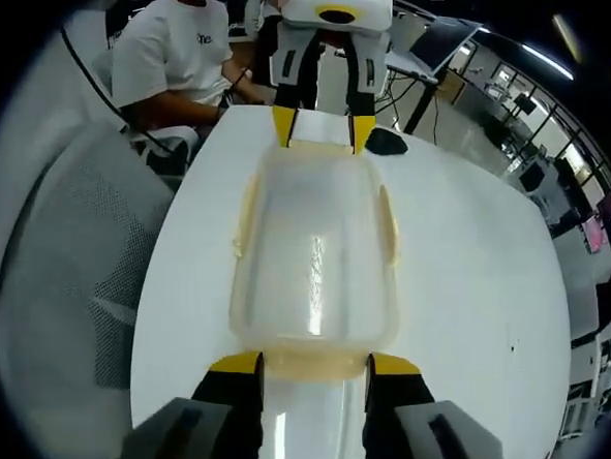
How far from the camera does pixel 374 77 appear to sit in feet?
0.49

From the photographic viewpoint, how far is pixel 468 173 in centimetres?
43.9

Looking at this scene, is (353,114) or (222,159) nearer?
(353,114)

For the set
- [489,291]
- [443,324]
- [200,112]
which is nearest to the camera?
[443,324]

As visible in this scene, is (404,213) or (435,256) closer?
(435,256)

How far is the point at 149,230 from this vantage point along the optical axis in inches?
9.71

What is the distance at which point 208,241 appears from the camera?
0.824 ft

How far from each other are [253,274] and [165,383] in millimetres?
166

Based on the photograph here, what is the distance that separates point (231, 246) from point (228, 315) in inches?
3.27

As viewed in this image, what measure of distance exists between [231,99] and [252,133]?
0.49 metres

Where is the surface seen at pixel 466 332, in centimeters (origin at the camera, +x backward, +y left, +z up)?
(-22.6, -23.6, -14.5)

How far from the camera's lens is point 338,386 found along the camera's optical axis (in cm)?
18.4

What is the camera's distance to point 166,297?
20.7cm

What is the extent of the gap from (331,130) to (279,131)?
25.1 cm

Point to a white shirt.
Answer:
[181,56]

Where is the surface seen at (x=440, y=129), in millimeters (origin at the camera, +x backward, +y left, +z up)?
(-2095, -1635, 1268)

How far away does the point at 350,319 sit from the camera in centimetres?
21.3

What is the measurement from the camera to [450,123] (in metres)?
2.33
